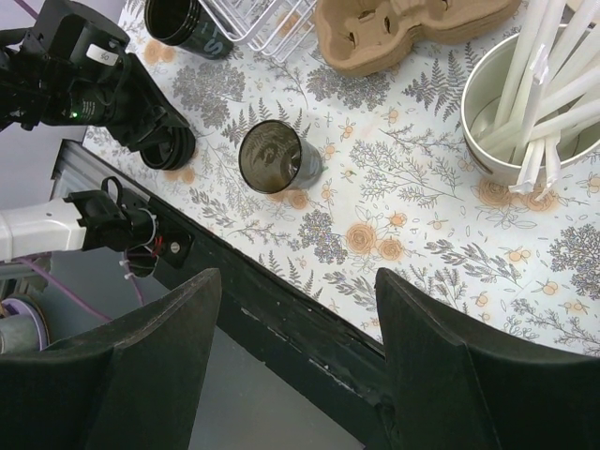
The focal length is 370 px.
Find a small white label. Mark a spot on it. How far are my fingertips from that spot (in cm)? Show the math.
Where the fingertips would meet: pixel (296, 276), depth ≈ 14.9 cm
Small white label: pixel (97, 53), depth ≈ 36.6 cm
Forward = object depth - fingertip depth = 36.6 - 14.9 = 21.7 cm
Right of the fingertips ≈ -20.3 cm
Down from the fingertips ≈ -19.5 cm
Straight-line distance = √(forward² + right² + down²) = √(21.7² + (-20.3)² + (-19.5)²) = 35.5 cm
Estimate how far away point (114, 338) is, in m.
0.077
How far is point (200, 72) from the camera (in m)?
0.608
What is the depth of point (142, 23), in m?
0.671
